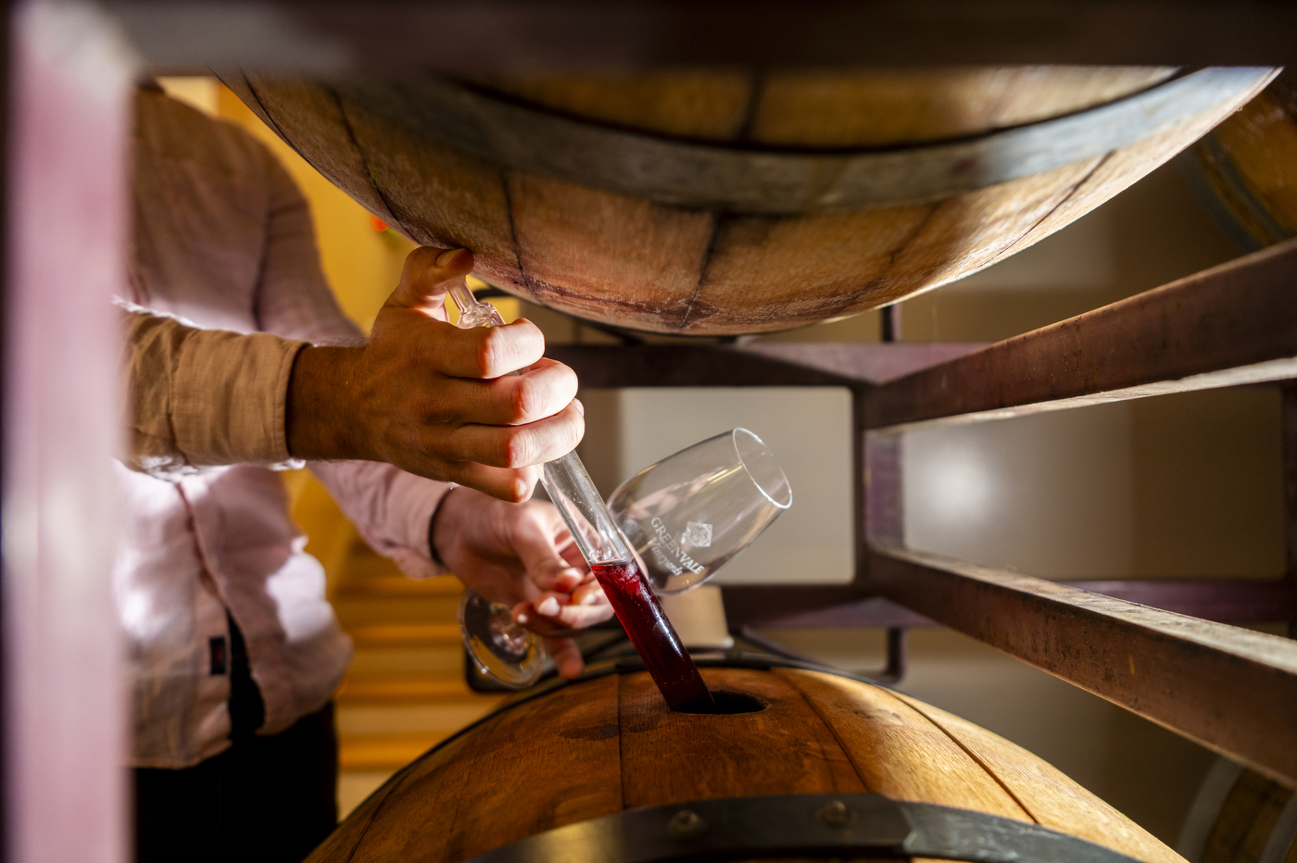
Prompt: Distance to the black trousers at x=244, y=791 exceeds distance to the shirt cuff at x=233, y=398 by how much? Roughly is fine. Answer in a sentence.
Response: Along the viewing axis, the black trousers at x=244, y=791 lie beyond the shirt cuff at x=233, y=398 by 23 centimetres.

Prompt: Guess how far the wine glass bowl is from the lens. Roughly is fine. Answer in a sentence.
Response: Looking through the camera, the wine glass bowl is about 49 centimetres away.

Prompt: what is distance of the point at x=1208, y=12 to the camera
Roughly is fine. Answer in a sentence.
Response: The point at x=1208, y=12 appears at a camera distance of 21 centimetres.

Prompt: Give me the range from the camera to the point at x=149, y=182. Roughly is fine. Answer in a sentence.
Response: Along the camera's viewing axis, the point at x=149, y=182 is 69 centimetres out.

